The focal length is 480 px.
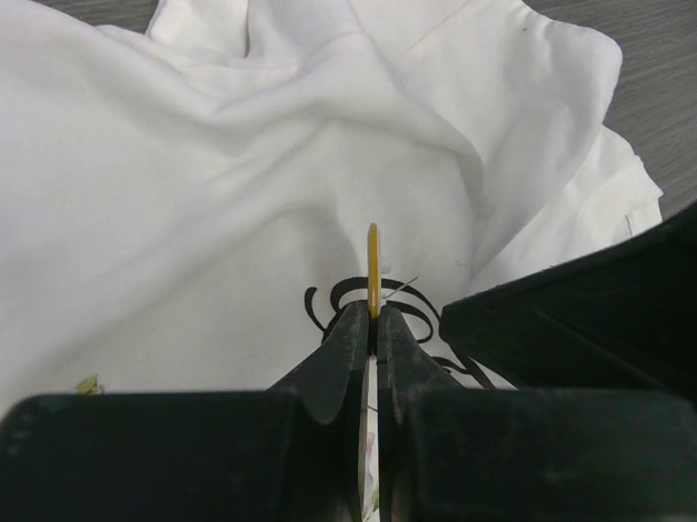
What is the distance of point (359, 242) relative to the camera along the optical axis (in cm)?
19.4

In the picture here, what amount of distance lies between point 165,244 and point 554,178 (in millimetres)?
163

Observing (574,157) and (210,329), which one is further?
(574,157)

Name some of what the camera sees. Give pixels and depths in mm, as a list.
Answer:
- brooch (374, 267): 152 mm

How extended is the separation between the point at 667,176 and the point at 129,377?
1.038 feet

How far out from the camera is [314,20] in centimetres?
17.7

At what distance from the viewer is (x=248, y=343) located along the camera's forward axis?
0.173 m

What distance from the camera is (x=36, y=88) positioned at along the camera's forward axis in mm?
157

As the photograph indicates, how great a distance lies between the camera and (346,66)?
178 millimetres

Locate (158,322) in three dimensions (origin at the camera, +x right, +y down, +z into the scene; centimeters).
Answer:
(-6.2, 2.0, 16.2)

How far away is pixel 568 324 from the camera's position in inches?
5.19

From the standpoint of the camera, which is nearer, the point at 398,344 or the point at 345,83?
the point at 398,344

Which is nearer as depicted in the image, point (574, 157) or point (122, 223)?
point (122, 223)

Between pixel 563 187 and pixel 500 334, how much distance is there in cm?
9.5

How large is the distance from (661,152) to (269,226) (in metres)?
0.259

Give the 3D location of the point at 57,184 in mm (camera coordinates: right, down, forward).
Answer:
(-91, -24, 156)

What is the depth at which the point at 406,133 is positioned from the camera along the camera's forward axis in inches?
7.68

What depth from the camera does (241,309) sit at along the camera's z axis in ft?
0.569
